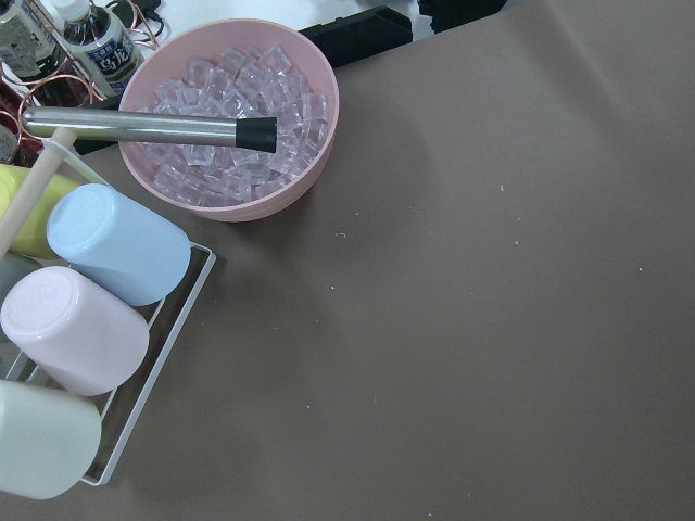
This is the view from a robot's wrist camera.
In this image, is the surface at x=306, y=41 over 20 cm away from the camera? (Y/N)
Y.

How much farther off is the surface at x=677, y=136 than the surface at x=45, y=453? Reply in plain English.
Seen from the camera, the surface at x=677, y=136 lies further off than the surface at x=45, y=453 by about 17.1 cm.

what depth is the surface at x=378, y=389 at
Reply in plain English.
The range from the camera to the surface at x=378, y=389 is 44.7 cm.

